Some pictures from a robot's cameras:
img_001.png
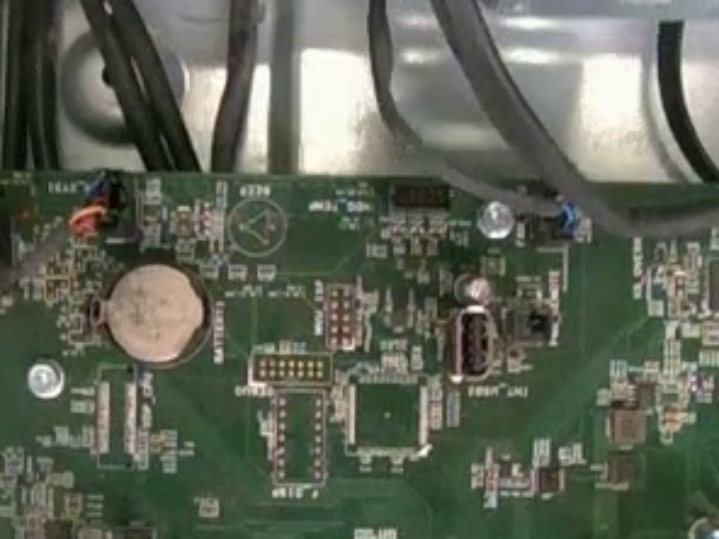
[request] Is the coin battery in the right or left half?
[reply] Left.
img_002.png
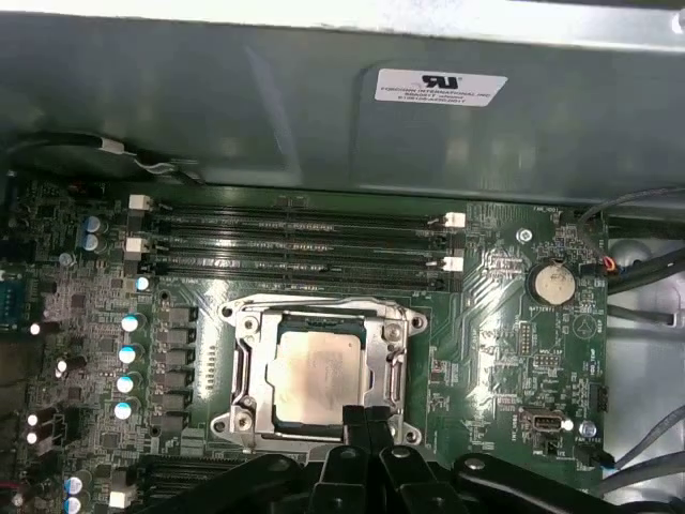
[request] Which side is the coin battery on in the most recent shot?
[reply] Right.
